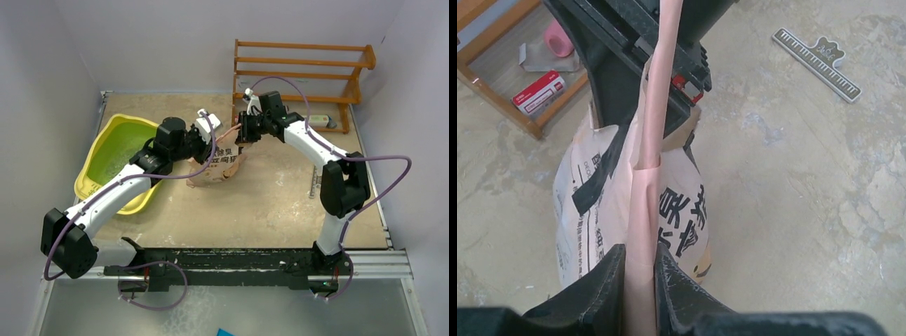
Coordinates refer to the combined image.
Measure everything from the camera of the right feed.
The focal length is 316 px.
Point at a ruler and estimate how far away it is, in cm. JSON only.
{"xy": [819, 63], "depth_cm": 43.7}
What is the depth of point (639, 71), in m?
0.174
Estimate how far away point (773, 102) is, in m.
0.429
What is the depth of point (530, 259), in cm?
37.4
